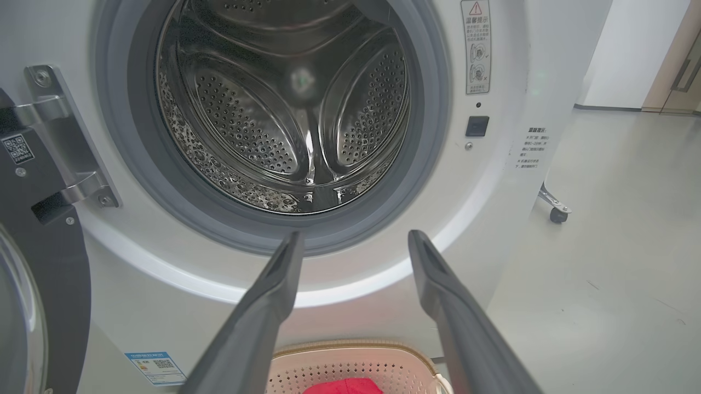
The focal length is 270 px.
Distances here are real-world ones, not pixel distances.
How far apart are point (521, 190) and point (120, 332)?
23.17 inches

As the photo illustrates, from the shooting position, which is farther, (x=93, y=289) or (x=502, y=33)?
(x=93, y=289)

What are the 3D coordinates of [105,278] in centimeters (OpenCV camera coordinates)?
(-31.5, 8.6, 33.2)

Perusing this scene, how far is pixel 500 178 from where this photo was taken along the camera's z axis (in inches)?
12.13

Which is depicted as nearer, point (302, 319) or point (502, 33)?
point (502, 33)

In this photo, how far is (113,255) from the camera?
0.31m

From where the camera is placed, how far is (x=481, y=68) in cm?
25.5

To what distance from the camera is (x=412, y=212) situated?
341 mm

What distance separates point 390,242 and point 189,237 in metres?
0.25

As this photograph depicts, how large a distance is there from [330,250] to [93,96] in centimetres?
29.2

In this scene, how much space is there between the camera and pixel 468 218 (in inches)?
13.23

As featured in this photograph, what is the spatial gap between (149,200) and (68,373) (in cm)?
18.0

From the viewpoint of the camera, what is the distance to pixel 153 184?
0.28 meters

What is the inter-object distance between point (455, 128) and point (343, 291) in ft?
0.85

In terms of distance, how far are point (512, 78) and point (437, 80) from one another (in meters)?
0.07

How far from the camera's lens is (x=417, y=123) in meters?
0.28

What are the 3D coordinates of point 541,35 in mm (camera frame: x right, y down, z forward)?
(171, -158, 230)

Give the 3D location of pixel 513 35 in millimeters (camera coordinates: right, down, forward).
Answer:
(147, -159, 234)

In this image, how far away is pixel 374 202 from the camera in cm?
33.5

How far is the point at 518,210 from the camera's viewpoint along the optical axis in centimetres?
33.4
